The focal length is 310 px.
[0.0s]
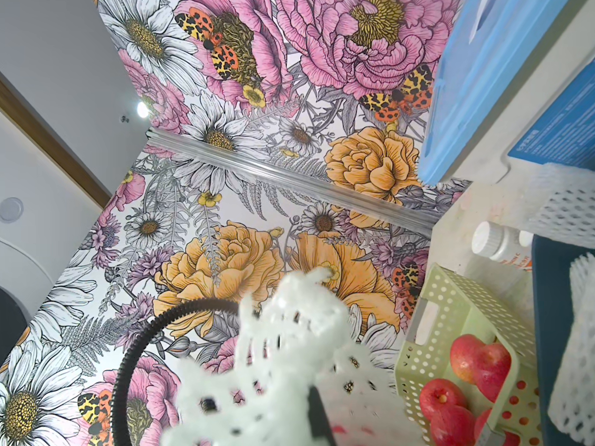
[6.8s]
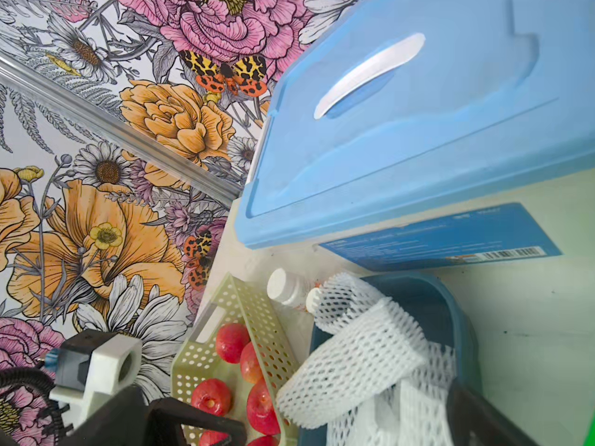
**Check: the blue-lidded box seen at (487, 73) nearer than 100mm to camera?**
No.

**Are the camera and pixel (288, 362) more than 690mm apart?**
No.

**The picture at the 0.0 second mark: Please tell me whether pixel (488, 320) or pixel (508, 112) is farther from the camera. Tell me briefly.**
Looks like pixel (488, 320).

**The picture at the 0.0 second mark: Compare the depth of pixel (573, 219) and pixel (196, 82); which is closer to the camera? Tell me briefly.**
Looks like pixel (573, 219).

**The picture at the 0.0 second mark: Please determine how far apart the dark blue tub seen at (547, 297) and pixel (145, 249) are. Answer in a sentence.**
I'd say 909mm.

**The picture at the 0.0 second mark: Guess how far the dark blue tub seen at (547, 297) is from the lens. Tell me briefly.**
285mm from the camera.

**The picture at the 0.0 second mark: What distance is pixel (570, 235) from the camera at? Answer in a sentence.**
It's about 265mm away.

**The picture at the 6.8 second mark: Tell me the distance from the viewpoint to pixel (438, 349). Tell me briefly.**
Around 254mm.

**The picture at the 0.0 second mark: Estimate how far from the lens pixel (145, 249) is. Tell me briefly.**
Maybe 905mm.

